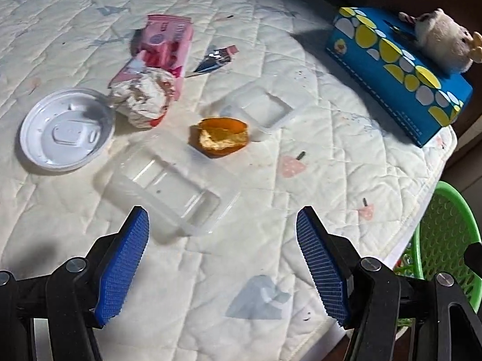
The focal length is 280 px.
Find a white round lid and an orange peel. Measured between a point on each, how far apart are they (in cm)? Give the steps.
White round lid: at (66, 129), depth: about 24.0 cm
Orange peel: at (223, 136), depth: about 25.1 cm
Difference across the image: about 15.2 cm
Depth difference = 25.1 - 24.0 = 1.1 cm
Distance = sqrt(difference across the image^2 + depth difference^2) = sqrt(15.2^2 + 1.1^2) = 15.2 cm
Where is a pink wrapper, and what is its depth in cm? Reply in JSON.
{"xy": [167, 46], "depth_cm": 30.8}
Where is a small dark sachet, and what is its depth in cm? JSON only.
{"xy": [216, 58], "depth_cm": 34.4}
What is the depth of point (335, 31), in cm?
37.5
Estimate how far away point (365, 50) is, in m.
0.334
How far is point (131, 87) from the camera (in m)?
0.222
